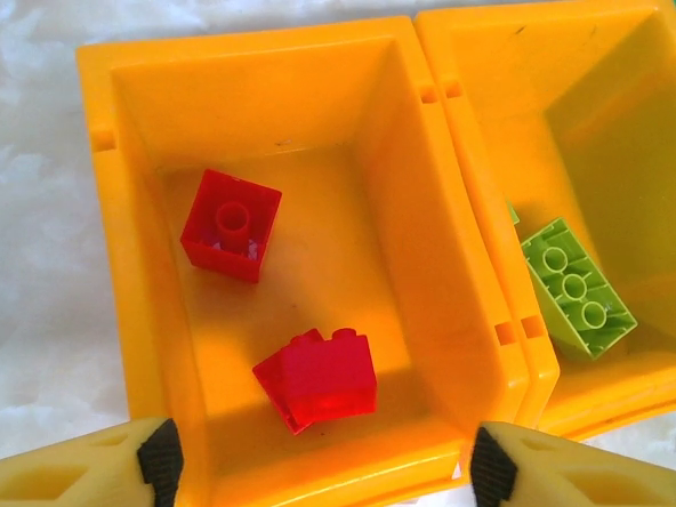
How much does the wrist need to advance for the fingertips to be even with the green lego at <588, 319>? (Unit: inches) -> Something like 4.7 inches.
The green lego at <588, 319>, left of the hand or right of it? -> Right, that's it.
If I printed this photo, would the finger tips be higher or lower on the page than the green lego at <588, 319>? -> In the photo, the finger tips appear lower than the green lego at <588, 319>.
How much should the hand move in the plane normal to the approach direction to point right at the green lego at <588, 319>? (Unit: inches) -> Move 5.1 inches right and 1.7 inches down.
